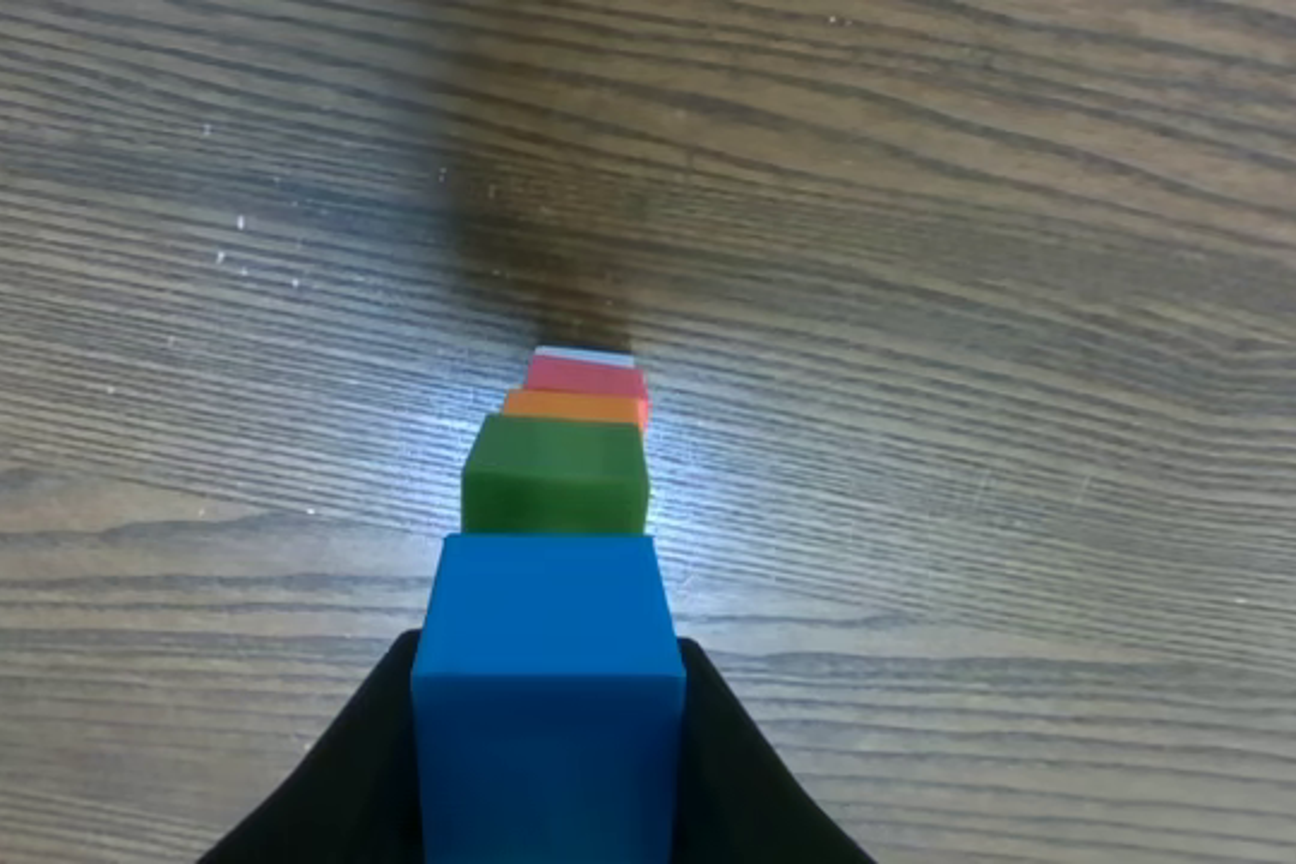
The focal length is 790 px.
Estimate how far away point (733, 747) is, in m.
0.068
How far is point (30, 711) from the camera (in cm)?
25.5
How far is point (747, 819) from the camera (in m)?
0.060
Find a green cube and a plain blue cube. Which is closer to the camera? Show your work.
Green cube: at (555, 471), depth ~ 11.2 cm
Plain blue cube: at (550, 673), depth ~ 7.5 cm
Depths: 7.5 < 11.2
Answer: plain blue cube
